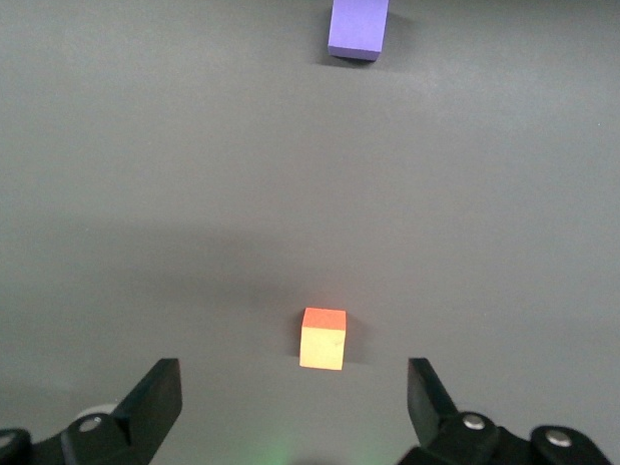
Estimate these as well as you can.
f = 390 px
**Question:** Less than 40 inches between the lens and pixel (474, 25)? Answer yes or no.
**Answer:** Yes.

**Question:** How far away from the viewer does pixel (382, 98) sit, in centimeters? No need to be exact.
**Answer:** About 50 centimeters.

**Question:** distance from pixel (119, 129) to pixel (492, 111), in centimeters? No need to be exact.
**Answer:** About 50 centimeters.

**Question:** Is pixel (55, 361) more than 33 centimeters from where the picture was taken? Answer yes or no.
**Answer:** Yes.

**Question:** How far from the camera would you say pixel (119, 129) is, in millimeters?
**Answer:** About 542 millimeters.

